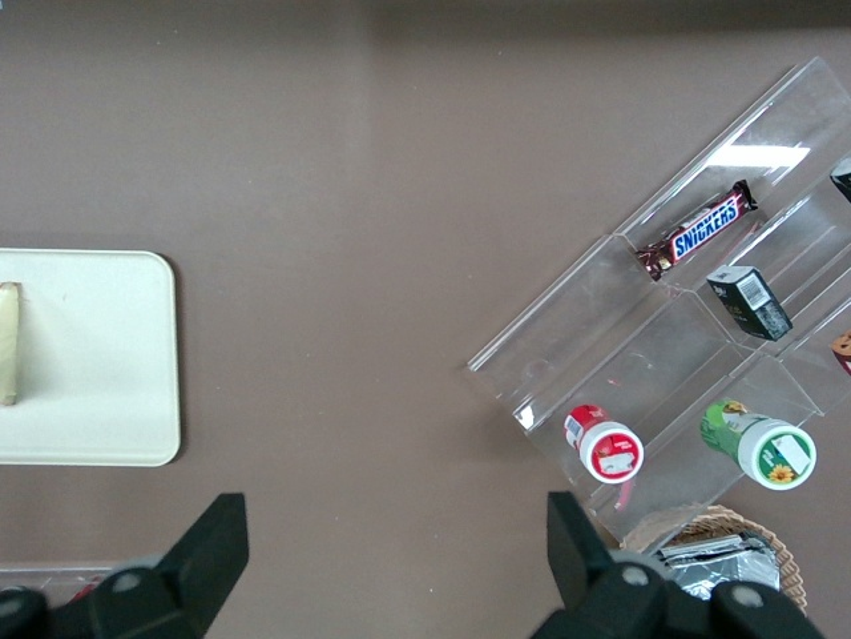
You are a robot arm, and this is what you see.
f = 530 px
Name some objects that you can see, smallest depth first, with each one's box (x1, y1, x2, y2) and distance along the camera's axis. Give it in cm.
- red white bottle: [564, 405, 645, 485]; 44.9 cm
- small black box: [707, 266, 792, 341]; 48.3 cm
- chocolate bar: [636, 180, 757, 281]; 55.9 cm

